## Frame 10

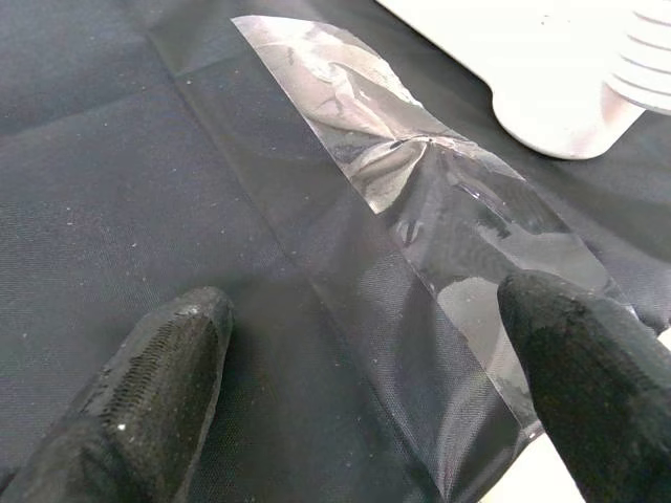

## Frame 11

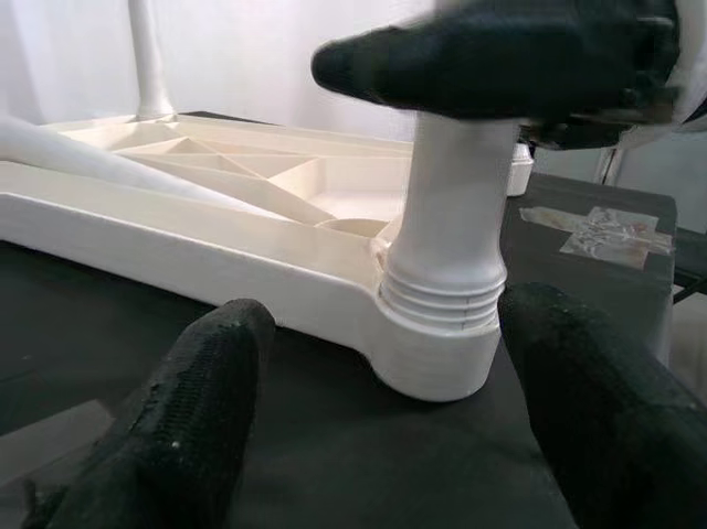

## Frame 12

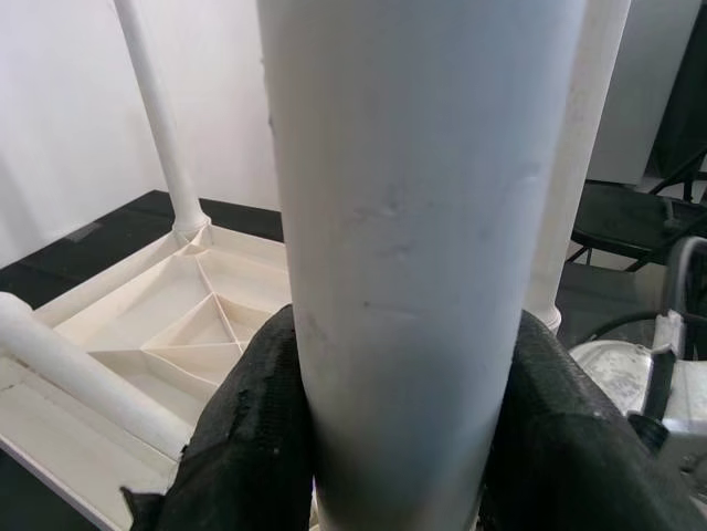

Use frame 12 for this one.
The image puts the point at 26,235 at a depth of 69.4 cm.
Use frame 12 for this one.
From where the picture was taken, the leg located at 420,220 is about 5.0 cm away.
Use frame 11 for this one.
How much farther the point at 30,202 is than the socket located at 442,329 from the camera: 9.1 cm.
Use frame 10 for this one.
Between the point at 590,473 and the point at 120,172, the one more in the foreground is the point at 590,473.
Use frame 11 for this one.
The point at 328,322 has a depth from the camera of 21.0 cm.
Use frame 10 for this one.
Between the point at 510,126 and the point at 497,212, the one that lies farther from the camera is the point at 510,126.
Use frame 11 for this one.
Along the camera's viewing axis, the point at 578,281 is 33.4 cm out.
